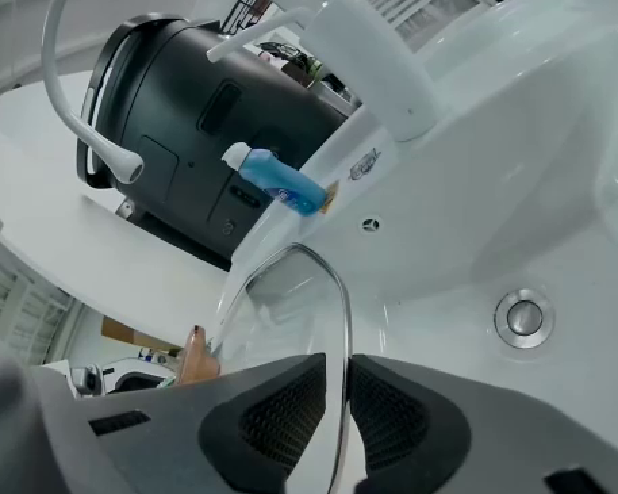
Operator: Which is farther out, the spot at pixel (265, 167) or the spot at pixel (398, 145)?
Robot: spot at pixel (265, 167)
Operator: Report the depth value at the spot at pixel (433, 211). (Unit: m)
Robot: 0.162
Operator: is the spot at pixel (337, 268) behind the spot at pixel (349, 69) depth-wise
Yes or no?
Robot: Yes.
